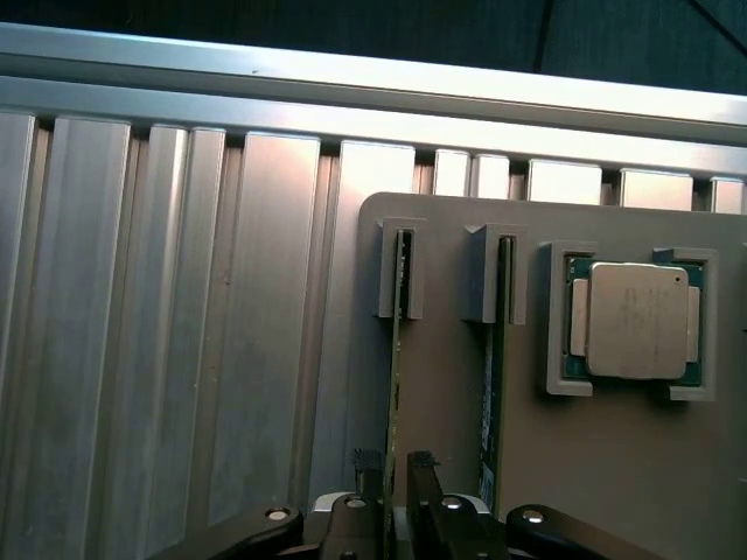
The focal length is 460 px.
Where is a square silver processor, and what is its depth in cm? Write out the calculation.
Location: (636, 341)
Endpoints: (635, 379), (640, 264)
Apparent size = √((640 − 635)² + (379 − 264)²) = 115 px
Real size ≈ 4.3 cm
Depth = focal length × real size ÷ apparent size = 460 × 4.3 ÷ 115 = 17.2 cm
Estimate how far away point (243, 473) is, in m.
0.185
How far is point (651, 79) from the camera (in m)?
1.093
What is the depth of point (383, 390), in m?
0.184
